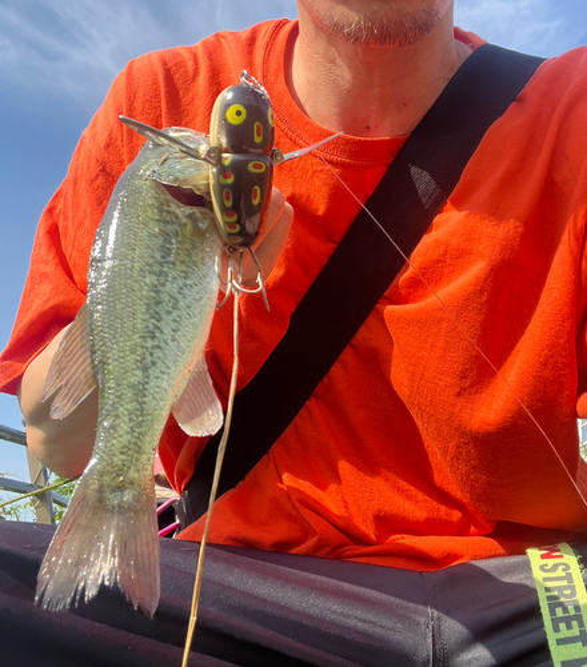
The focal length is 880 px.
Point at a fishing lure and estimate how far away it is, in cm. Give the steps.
Pixel: (236, 166)
Opposite edges: (242, 72), (244, 291)
Apparent size = √((244 - 242)² + (291 - 72)²) = 219 px
Actual size ≈ 8.0 cm
Distance = focal length · actual size / apparent size = 880 · 8.0 / 219 = 32.1 cm
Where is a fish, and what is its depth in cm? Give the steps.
Pixel: (156, 335)
Opposite edges: (76, 603), (244, 71)
Apparent size = √((244 - 76)² + (603 - 71)²) = 558 px
Actual size ≈ 21.8 cm
Distance = focal length · actual size / apparent size = 880 · 21.8 / 558 = 34.4 cm
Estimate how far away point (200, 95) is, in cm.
50.6
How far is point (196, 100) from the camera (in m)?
0.508
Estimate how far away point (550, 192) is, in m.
0.450
